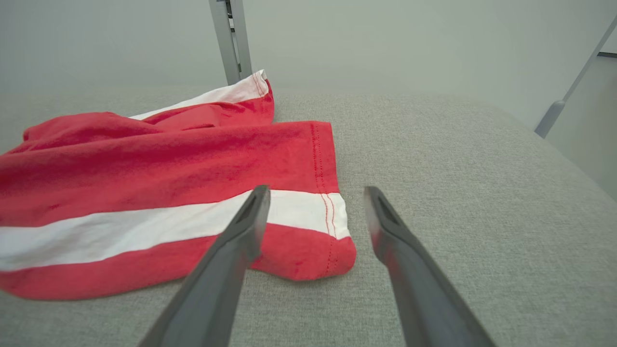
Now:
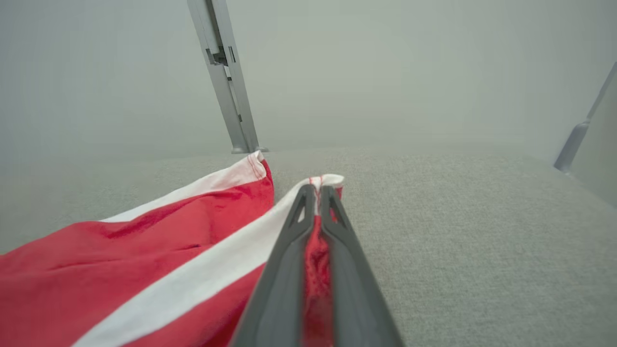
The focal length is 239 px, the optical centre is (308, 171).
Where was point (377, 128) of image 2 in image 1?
[370, 86]
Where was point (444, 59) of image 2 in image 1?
[441, 22]
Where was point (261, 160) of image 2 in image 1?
[264, 78]
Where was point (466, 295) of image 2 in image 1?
[422, 182]
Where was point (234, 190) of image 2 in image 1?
[239, 104]
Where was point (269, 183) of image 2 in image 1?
[270, 99]
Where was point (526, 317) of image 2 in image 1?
[465, 198]
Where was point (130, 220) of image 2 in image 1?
[143, 118]
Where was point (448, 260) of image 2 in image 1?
[413, 162]
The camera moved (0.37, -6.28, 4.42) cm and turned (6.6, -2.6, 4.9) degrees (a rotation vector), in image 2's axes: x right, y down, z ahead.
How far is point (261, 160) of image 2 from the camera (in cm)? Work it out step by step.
Same point in image 1: (264, 78)
Lens distortion: small
Without the rotation = (264, 78) rotated by (-6.6, 2.6, -4.9) degrees = (270, 112)
Parallax in y = 112 - 160 = -48 px
Pixels from centre = 112 - 171 = -59 px
Depth = (focal length · move down - pixels from centre · move ahead) / parallax = (239 · (-6.28) - (-59) · 4.42) / (-48) = (-1500.92 - (-260.78)) / (-48) = -1240.14 / (-48) = 25.8 cm
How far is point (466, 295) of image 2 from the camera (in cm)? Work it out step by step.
Same point in image 1: (422, 182)
Lens distortion: small
Without the rotation = (422, 182) rotated by (-6.6, 2.6, -4.9) degrees = (439, 200)
Parallax in y = 200 - 295 = -95 px
Pixels from centre = 200 - 171 = 29 px
Depth = (focal length · move down - pixels from centre · move ahead) / parallax = (239 · (-6.28) - 29 · 4.42) / (-95) = (-1500.92 - 128.18) / (-95) = -1629.1 / (-95) = 17.1 cm
